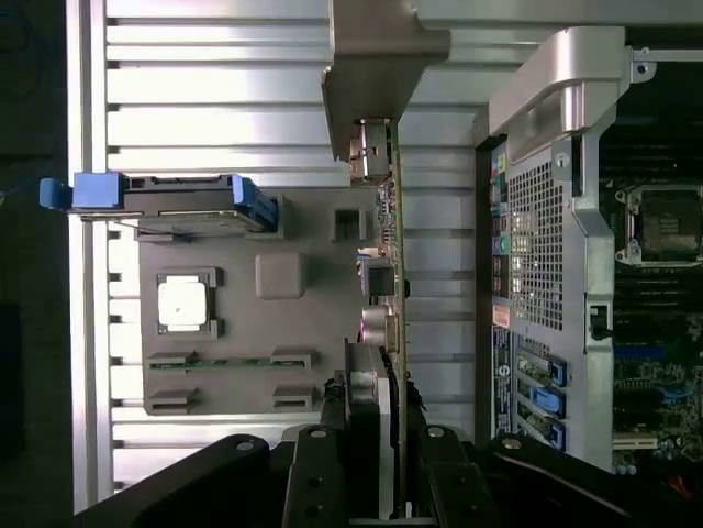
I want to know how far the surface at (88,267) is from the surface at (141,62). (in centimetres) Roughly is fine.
20 centimetres
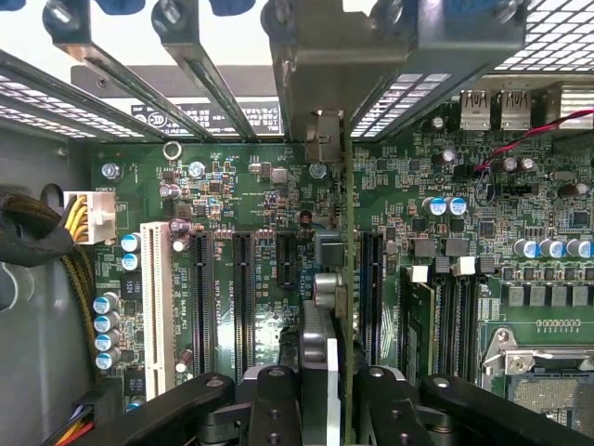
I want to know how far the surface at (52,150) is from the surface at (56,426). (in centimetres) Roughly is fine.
12 centimetres
